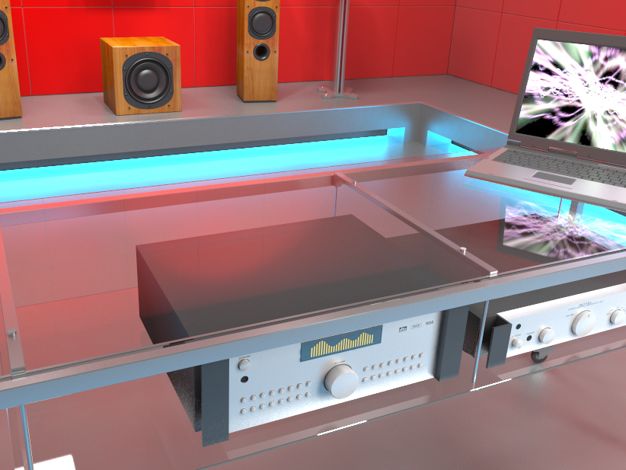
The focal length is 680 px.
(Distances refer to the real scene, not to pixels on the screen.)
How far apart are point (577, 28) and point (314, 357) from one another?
12.2ft

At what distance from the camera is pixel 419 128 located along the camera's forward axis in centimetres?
424

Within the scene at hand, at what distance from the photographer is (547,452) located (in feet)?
5.57

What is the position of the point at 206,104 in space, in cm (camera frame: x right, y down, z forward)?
(-62, -75, 387)

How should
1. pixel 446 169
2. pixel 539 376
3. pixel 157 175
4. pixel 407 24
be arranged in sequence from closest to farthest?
pixel 446 169, pixel 539 376, pixel 157 175, pixel 407 24

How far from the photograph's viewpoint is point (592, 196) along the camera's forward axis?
130 cm

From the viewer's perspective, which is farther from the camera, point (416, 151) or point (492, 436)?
point (416, 151)

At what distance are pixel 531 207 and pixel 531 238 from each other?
154 millimetres

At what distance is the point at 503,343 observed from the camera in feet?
3.70

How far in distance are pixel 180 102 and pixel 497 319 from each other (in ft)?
9.41

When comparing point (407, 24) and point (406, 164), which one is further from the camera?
point (407, 24)

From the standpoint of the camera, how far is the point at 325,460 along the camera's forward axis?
1622 mm

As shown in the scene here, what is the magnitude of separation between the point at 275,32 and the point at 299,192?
2771 millimetres

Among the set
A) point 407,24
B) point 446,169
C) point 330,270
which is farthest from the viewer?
point 407,24

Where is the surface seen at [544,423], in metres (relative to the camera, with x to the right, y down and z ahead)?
(0.60, 0.49, 1.80)

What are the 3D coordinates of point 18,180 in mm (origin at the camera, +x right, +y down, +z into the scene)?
(-1456, -271, 3283)

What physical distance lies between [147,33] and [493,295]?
353cm

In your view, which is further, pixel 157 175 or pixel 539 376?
pixel 157 175

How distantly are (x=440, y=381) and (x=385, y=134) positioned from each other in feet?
11.3

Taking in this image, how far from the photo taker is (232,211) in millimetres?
1193

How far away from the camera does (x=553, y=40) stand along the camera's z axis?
1.55 metres

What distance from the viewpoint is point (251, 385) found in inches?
36.9

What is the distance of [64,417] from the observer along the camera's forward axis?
3.23ft
